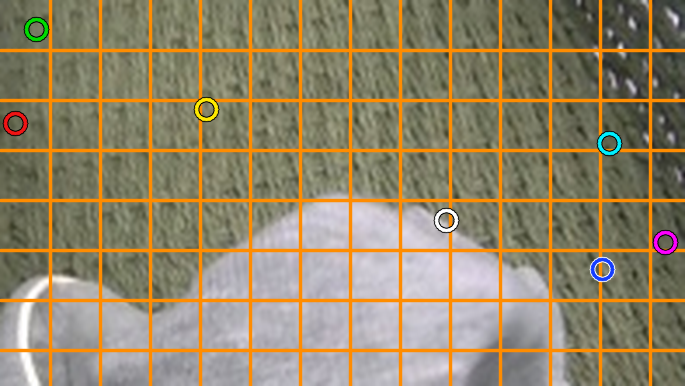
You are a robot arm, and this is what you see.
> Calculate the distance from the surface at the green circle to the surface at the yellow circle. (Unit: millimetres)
90 mm
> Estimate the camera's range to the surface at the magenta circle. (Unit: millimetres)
300 mm
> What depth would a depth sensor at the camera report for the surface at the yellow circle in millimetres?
316 mm
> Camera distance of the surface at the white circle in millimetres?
295 mm
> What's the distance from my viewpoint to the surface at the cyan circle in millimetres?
324 mm
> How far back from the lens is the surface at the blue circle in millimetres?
290 mm
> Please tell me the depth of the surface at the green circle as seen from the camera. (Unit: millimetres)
332 mm
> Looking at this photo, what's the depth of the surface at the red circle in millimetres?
304 mm
